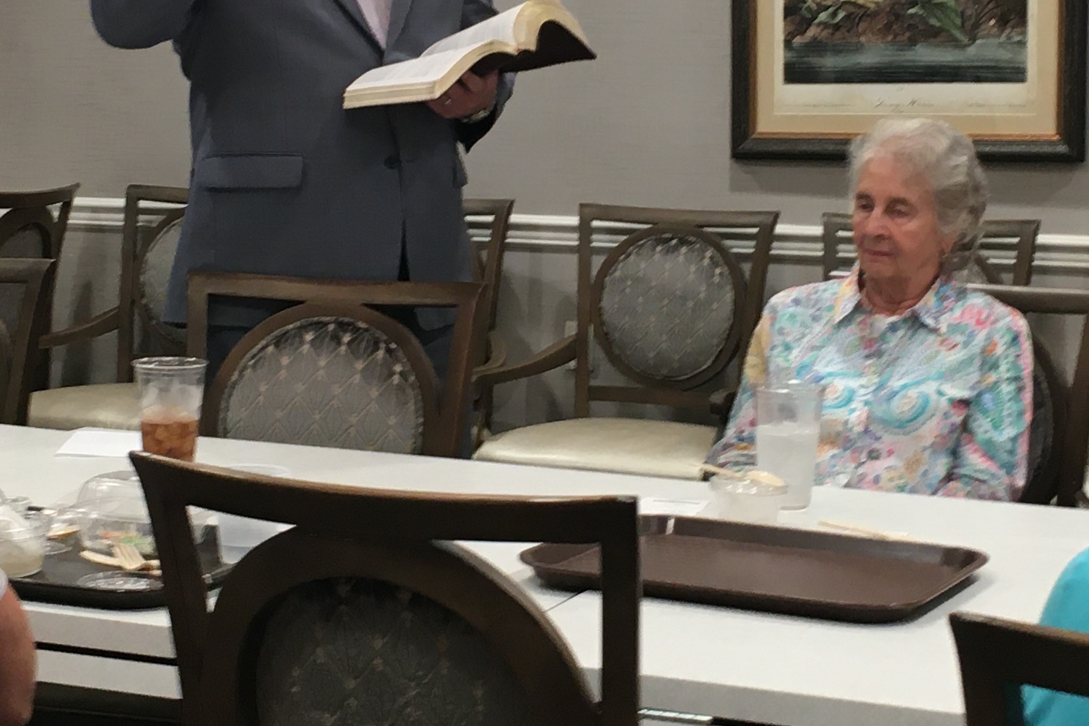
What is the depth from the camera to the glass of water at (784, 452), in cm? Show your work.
Opposite edges: (794, 379), (785, 509)
Real span across the view ≈ 14.6 cm
Span in the image = sqrt((794 - 785)^2 + (509 - 379)^2) = 130 px
Focal length ≈ 2200 px
Depth = focal length * real span / span in the image = 2200 * 14.6 / 130 = 247.1 cm
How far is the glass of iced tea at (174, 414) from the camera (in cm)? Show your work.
Opposite edges: (169, 357), (169, 457)
Real span across the view ≈ 11.2 cm
Span in the image = 457 - 357 = 100 px
Depth = focal length * real span / span in the image = 2200 * 11.2 / 100 = 246.4 cm
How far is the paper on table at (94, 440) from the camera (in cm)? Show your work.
Opposite edges: (62, 442), (140, 447)
Real span across the view ≈ 10.5 cm
Span in the image = sqrt((140 - 62)^2 + (447 - 442)^2) = 78 px
Depth = focal length * real span / span in the image = 2200 * 10.5 / 78 = 296.2 cm
